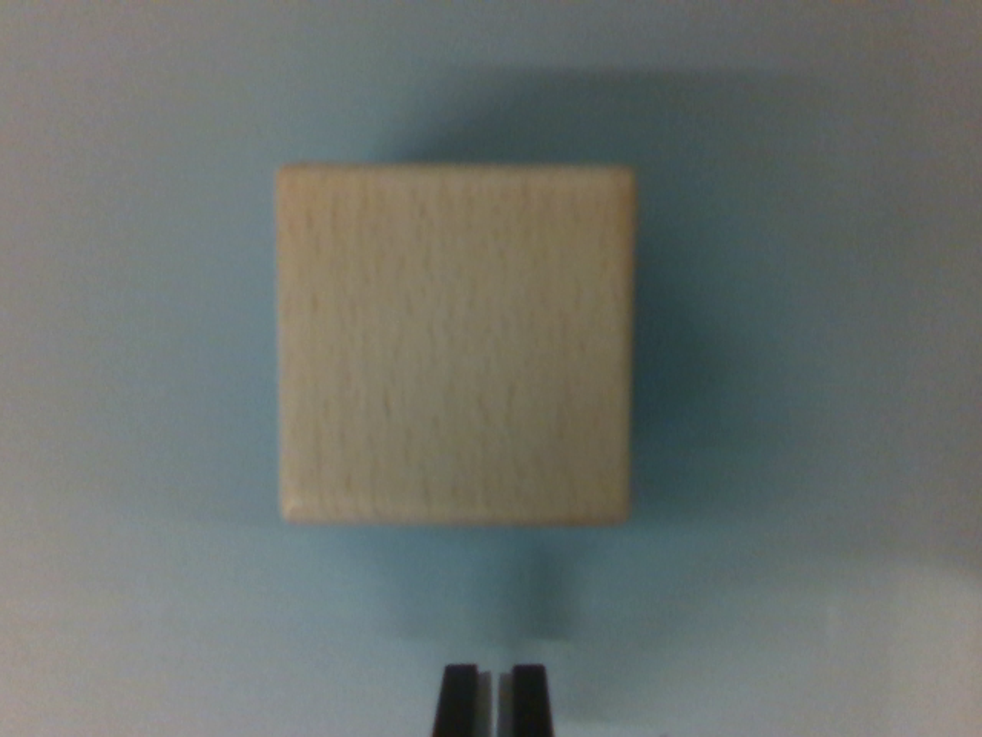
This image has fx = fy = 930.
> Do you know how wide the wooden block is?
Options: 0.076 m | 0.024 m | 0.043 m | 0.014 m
0.043 m
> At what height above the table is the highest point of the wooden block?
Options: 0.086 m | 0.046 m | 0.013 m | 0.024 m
0.046 m
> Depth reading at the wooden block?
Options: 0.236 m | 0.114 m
0.114 m
